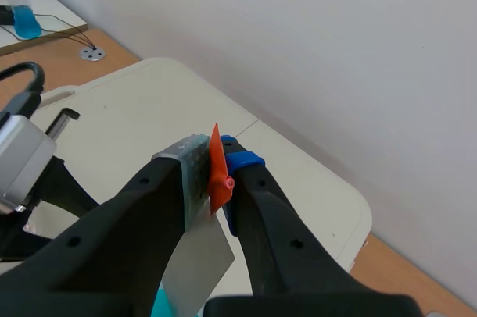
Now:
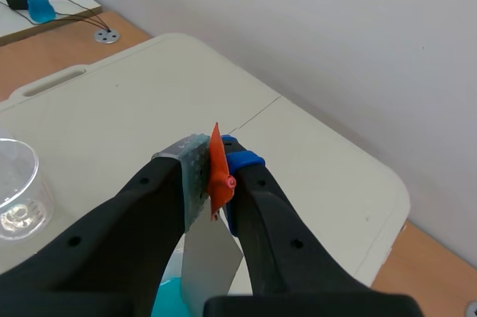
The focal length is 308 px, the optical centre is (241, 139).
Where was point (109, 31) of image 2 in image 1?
[94, 49]
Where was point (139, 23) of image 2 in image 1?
[125, 42]
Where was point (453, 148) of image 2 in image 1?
[412, 170]
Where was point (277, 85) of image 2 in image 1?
[255, 107]
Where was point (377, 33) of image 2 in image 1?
[345, 65]
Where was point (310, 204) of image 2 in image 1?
hidden
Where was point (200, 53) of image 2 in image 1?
[184, 77]
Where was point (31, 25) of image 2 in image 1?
[17, 40]
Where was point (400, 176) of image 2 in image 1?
[367, 194]
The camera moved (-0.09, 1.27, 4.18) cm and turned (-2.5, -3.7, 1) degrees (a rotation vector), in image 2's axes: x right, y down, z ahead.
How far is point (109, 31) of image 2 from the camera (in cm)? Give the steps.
Same point in image 1: (94, 49)
Lens distortion: small
Without the rotation = (94, 49) rotated by (2.5, 3.7, -1) degrees = (114, 39)
Parallax in y = 39 − 31 = 8 px, too small to triangulate
Estimated depth ≈ 94.1 cm
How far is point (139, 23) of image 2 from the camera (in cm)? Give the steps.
Same point in image 1: (125, 42)
Lens distortion: small
Without the rotation = (125, 42) rotated by (2.5, 3.7, -1) degrees = (144, 31)
Parallax in y = 31 − 23 = 8 px, too small to triangulate
Estimated depth ≈ 95.9 cm
